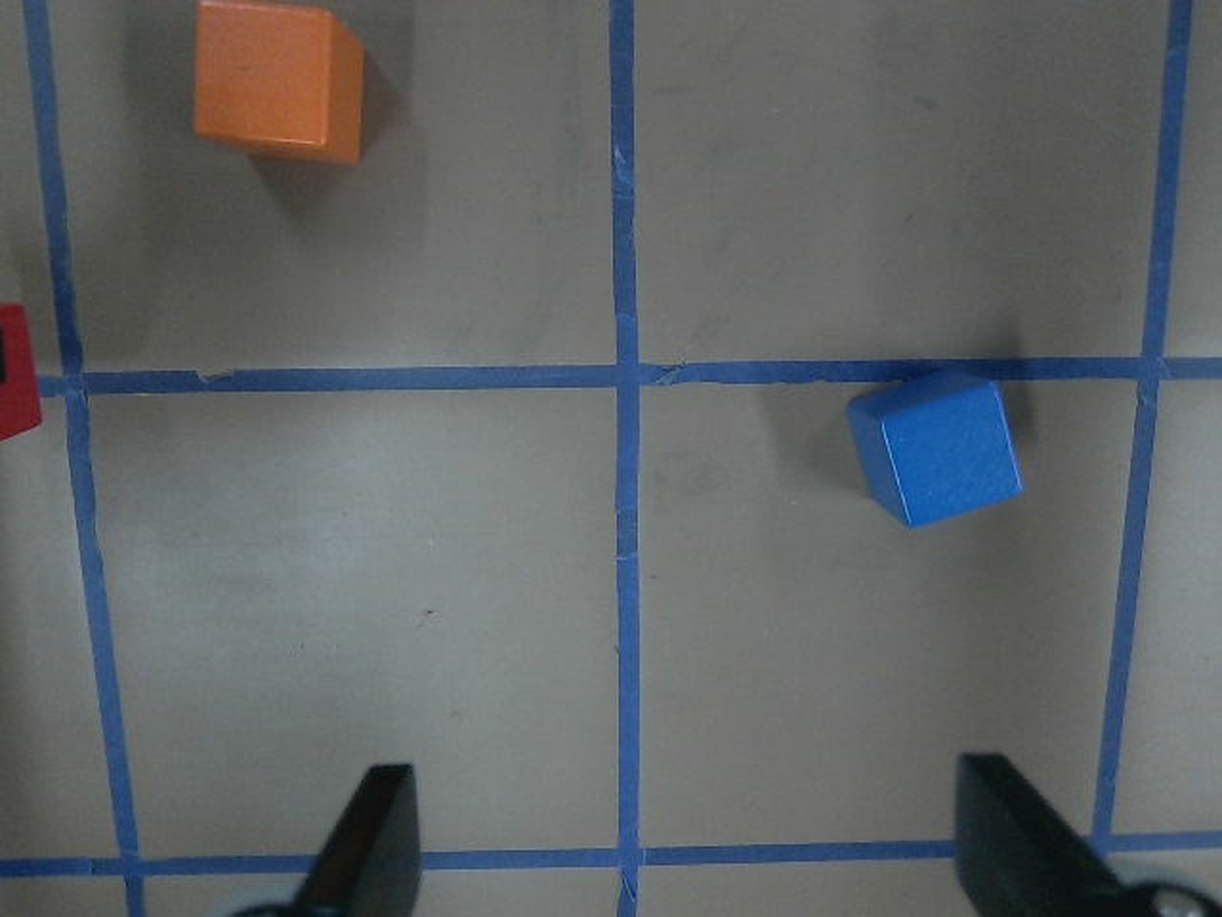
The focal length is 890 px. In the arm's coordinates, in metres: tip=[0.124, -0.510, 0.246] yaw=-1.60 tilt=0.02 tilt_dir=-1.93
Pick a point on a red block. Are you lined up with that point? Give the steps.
Red block: pixel (20, 383)
Spot straight below the gripper: (631, 520)
Offset right in the picture ≈ -0.238 m
Offset up in the picture ≈ 0.070 m
Picture right, in the arm's axes = (cos(yaw), sin(yaw)) = (cos(-1.60), sin(-1.60)) = (-0.029, -1.000)
Picture up, in the arm's axes = (-sin(yaw), cos(yaw)) = (1.000, -0.029)
Move = offset right × picture right + offset up × picture up = -0.238 × (-0.029, -1.000) + 0.070 × (1.000, -0.029) = (0.077, 0.236) m
New position = tip + move = (0.124, -0.510) + (0.077, 0.236) = (0.201, -0.274) m
Length of the move = √(0.077² + 0.236²) = 0.248 m
Lined up (within 0.02 m)? 0.248 ≥ 0.02, so no
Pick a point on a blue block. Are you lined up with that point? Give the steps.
Blue block: pixel (936, 447)
Spot straight below the gripper: (631, 520)
Offset right in the picture ≈ 0.120 m
Offset up in the picture ≈ 0.037 m
Picture right, in the arm's axes = (cos(yaw), sin(yaw)) = (cos(-1.60), sin(-1.60)) = (-0.029, -1.000)
Picture up, in the arm's axes = (-sin(yaw), cos(yaw)) = (1.000, -0.029)
Move = offset right × picture right + offset up × picture up = 0.120 × (-0.029, -1.000) + 0.037 × (1.000, -0.029) = (0.034, -0.121) m
New position = tip + move = (0.124, -0.510) + (0.034, -0.121) = (0.158, -0.631) m
Length of the move = √(0.034² + (-0.121)²) = 0.126 m
Lined up (within 0.02 m)? 0.126 ≥ 0.02, so no
